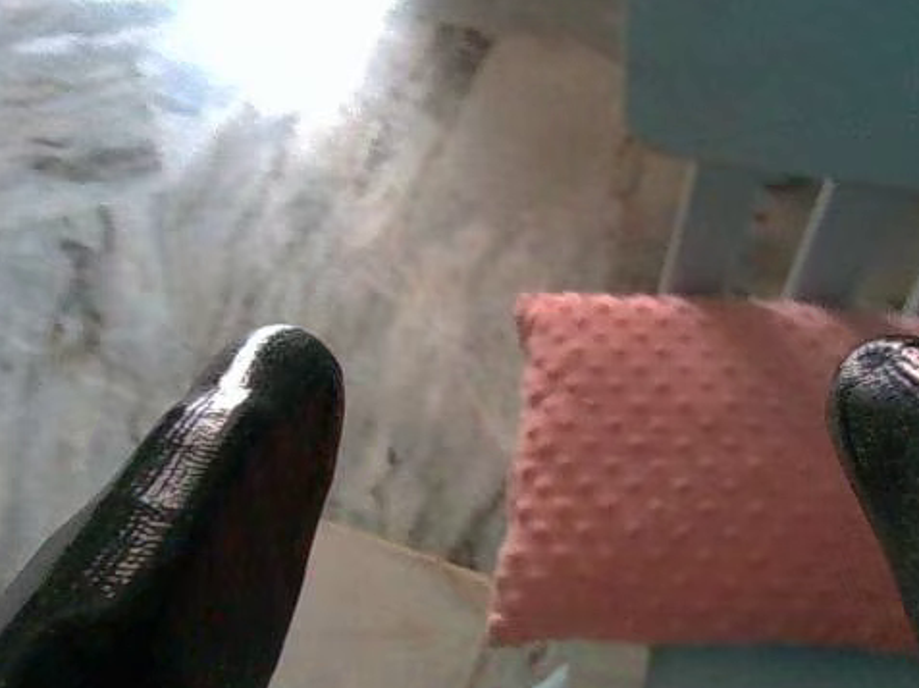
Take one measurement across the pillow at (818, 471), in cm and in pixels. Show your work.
Real size ≈ 22.3 cm
Edge pixels: (816, 645), (821, 310)
Apparent size = √((821 − 816)² + (645 − 310)²) = 335 px
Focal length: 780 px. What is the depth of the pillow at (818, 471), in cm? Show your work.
Depth = focal length × real size ÷ apparent size = 780 × 22.3 ÷ 335 = 51.9 cm
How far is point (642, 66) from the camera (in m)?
0.471
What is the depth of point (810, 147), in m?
0.493
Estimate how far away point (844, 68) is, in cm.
45.7
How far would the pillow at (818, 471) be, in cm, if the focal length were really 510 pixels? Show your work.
Depth = focal length × real size ÷ apparent size = 510 × 22.3 ÷ 335 = 33.9 cm
